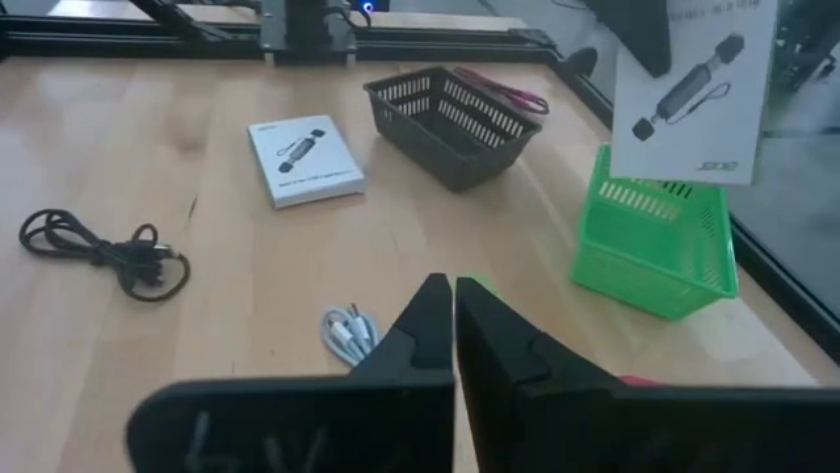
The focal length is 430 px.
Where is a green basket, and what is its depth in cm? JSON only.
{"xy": [652, 246], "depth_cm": 40.8}
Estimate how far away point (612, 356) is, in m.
0.32
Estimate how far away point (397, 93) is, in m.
0.46
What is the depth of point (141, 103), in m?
0.46
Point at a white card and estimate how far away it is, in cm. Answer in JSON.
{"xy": [692, 90], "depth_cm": 27.5}
